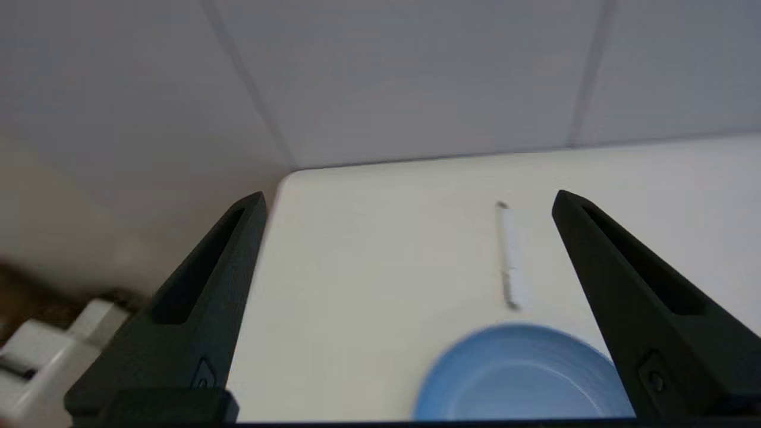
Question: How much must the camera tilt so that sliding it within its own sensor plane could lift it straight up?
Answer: Approx. 51°.

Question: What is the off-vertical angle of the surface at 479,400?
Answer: Approx. 86°.

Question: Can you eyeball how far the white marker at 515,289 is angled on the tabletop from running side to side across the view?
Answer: Approx. 86°.

